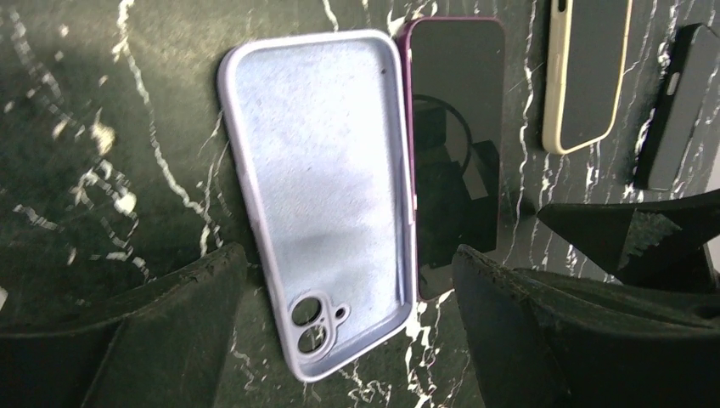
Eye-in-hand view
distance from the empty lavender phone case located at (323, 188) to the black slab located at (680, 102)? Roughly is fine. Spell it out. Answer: Thirty-seven centimetres
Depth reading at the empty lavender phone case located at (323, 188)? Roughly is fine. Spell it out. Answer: Sixteen centimetres
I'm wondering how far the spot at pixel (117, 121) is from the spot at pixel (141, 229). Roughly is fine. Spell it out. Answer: Four centimetres
